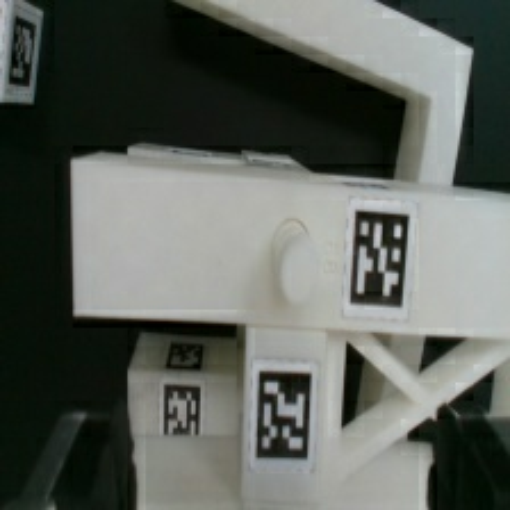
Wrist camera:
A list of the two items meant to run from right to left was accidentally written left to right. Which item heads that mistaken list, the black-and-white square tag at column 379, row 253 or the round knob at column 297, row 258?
the round knob
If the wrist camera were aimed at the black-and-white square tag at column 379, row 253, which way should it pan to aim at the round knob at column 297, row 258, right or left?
left
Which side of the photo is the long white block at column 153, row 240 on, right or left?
left
